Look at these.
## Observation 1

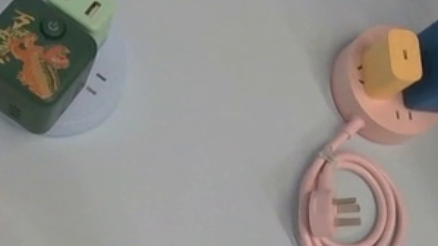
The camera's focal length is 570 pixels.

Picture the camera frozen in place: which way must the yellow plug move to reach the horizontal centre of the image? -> Left
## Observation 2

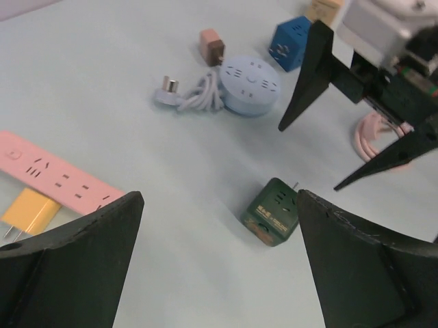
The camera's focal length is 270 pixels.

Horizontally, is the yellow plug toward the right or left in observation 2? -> Left
